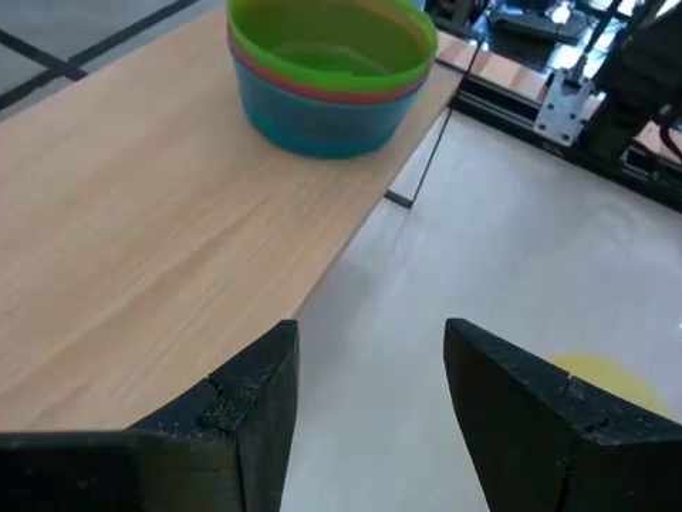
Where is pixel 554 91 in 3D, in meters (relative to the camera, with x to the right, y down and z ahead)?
(0.294, -0.226, 0.638)

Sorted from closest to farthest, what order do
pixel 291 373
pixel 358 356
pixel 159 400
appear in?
pixel 291 373 < pixel 159 400 < pixel 358 356

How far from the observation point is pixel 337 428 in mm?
337

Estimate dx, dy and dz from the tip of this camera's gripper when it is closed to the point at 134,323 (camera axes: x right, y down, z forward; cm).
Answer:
(-9.6, 0.9, 8.4)

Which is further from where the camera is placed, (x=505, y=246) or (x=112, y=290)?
(x=505, y=246)

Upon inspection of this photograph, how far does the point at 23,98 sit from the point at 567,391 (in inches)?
80.86

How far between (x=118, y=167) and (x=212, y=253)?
3.01 inches

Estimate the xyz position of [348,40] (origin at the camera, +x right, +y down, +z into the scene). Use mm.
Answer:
(5, -145, 311)

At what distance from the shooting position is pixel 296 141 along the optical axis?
26.8 cm

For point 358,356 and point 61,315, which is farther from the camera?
point 358,356

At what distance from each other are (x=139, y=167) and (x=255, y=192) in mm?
64

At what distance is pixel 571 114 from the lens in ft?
1.982

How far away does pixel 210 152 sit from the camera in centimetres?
26.3

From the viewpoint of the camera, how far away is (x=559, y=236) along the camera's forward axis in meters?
0.502

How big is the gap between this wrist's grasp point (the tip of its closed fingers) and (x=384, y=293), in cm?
31.1

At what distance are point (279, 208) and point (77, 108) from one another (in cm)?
13.5

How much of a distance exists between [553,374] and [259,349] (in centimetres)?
5.2

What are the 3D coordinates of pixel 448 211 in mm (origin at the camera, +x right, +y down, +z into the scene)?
(115, -48, 497)

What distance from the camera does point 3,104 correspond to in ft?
5.245

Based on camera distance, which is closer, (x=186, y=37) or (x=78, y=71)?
(x=186, y=37)

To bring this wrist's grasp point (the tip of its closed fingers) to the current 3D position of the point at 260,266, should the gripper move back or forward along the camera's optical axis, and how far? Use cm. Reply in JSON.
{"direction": "forward", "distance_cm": 11.4}

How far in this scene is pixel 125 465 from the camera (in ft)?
0.114

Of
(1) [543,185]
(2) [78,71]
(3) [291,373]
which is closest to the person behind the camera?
(3) [291,373]

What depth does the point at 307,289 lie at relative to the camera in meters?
0.222

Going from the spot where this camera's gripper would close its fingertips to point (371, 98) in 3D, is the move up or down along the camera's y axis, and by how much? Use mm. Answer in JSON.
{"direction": "up", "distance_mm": 103}

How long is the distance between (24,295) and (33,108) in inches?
4.99

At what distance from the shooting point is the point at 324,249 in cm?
23.9
